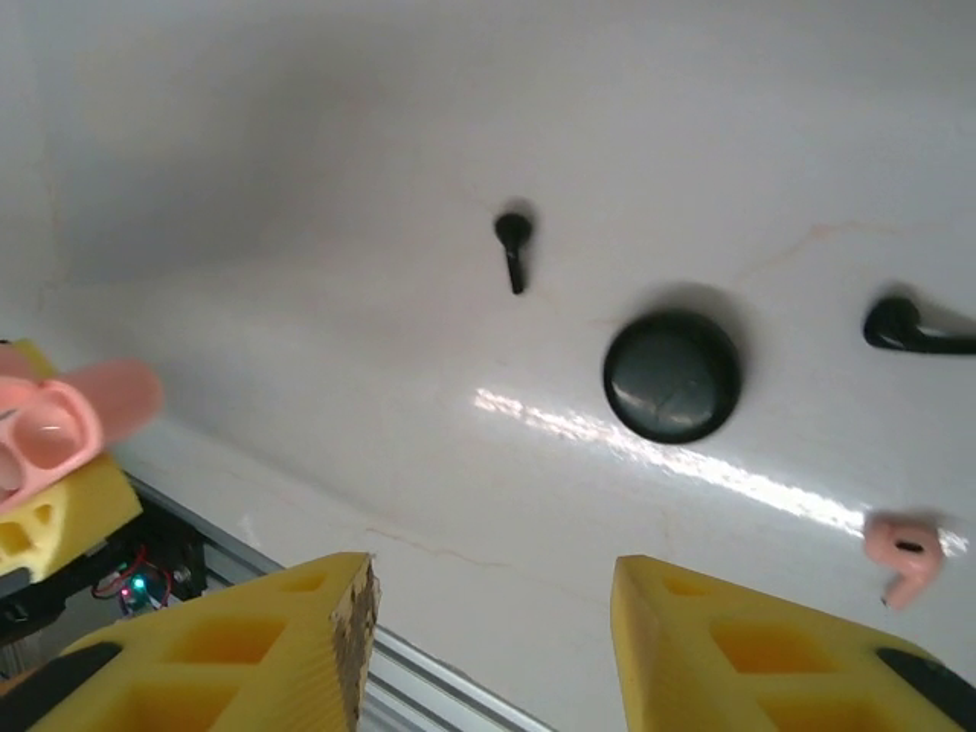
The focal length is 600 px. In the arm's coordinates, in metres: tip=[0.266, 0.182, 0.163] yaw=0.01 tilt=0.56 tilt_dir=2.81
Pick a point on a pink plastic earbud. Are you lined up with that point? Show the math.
Pink plastic earbud: pixel (906, 545)
Spot straight below the gripper: (689, 372)
Offset right in the picture: about 0.071 m
Offset up in the picture: about -0.050 m
Picture right, in the arm's axes = (cos(yaw), sin(yaw)) = (cos(0.01), sin(0.01)) = (1.000, 0.010)
Picture up, in the arm's axes = (-sin(yaw), cos(yaw)) = (-0.010, 1.000)
Move = offset right * picture right + offset up * picture up = 0.071 * (1.000, 0.010) + (-0.050) * (-0.010, 1.000) = (0.071, -0.049) m
New position = tip + move = (0.266, 0.182) + (0.071, -0.049) = (0.337, 0.133) m
Length of the move = sqrt(0.071^2 + (-0.049)^2) = 0.086 m
Lined up (within 0.02 m)? 0.086 >= 0.02, so no
